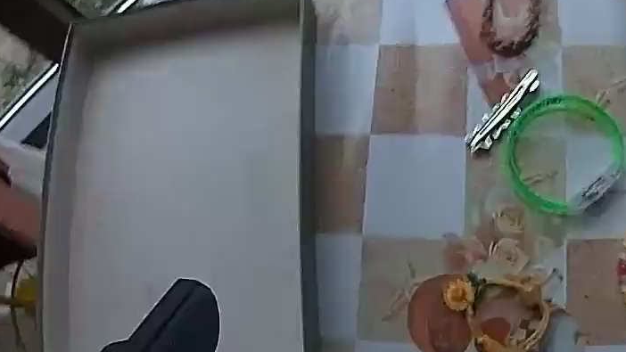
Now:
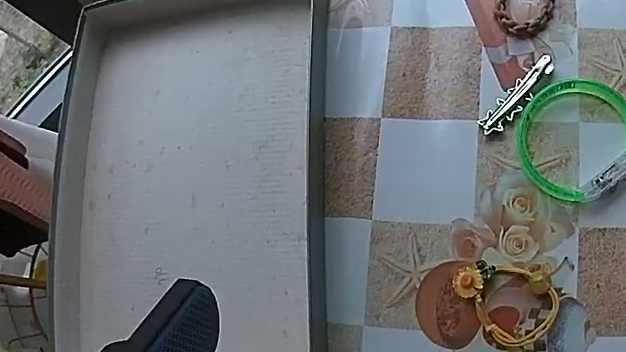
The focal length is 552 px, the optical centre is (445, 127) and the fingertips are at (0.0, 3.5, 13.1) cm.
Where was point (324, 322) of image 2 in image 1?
[317, 336]
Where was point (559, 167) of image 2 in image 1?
[546, 181]
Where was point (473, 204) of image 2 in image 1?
[462, 218]
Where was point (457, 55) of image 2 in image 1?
[444, 72]
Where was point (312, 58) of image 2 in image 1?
[302, 75]
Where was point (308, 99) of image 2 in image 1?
[299, 115]
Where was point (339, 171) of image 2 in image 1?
[329, 188]
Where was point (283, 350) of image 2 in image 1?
out of view
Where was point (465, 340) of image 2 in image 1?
out of view
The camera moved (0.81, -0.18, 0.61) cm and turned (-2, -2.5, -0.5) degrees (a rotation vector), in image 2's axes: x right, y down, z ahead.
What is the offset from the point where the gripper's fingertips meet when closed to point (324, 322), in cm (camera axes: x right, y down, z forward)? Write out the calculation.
Match in image 1: (317, 336)
Lens distortion: too large to triangulate
Depth ~ 31.4 cm
Right of the camera ~ -7.4 cm
Down from the camera ~ 11.8 cm
Offset = (right, down, depth) - fingertips = (-7.4, 11.8, 31.4) - (0.0, 3.5, 13.1) = (-7.4, 8.3, 18.3) cm
Between the fingers? no
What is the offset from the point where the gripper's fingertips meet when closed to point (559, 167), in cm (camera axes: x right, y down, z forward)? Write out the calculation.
Match in image 1: (546, 181)
Lens distortion: small
Corrected for the turn = (546, 181) rotated by (2, 2.5, 0.5) degrees = (570, 163)
Disparity in x = 570 - 559 = 11 px
Pixels from centre = 570 - 445 = 125 px
Depth = (focal length * move right - pixels from centre * move ahead) / disparity = (552 * 0.81 - 125 * 0.61) / 11 = (447.12 - 76.25) / 11 = 370.87 / 11 = 33.7 cm
Right of the camera = (x - centre x) * depth / focal length = (559 - 445) * 33.7 / 552 = 7.0 cm
Down from the camera = (y - centre y) * depth / focal length = (167 - 127) * 33.7 / 552 = 2.4 cm
Offset = (right, down, depth) - fingertips = (7.0, 2.4, 33.7) - (0.0, 3.5, 13.1) = (7.0, -1.1, 20.6) cm
Between the fingers? no
